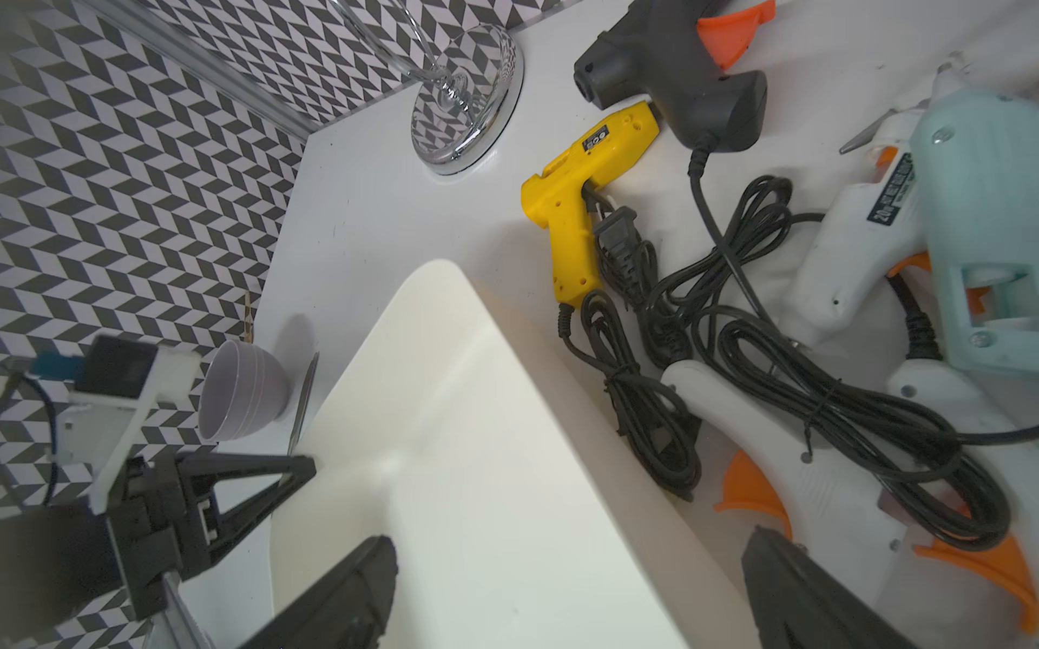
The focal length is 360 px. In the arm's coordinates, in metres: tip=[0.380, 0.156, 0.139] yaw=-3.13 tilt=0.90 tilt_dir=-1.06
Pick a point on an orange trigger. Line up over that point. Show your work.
Orange trigger: pixel (756, 489)
Going straight down, the gripper lands at: (666, 500)
Gap right in the image ~ 0.043 m
Gap up in the image ~ 0.008 m
Image right, in the arm's axes = (cos(yaw), sin(yaw)) = (cos(-3.13), sin(-3.13)) = (-1.000, -0.012)
Image up, in the arm's axes = (-sin(yaw), cos(yaw)) = (0.012, -1.000)
Move = gap right * image right + gap up * image up = 0.043 * (-1.000, -0.012) + 0.008 * (0.012, -1.000) = (-0.043, -0.009) m
Target = tip + move = (0.380, 0.156) + (-0.043, -0.009) = (0.337, 0.147) m
Length of the move = sqrt((-0.043)**2 + (-0.009)**2) = 0.044 m
Lined up already (within 0.02 m)? 0.044 >= 0.02, so no
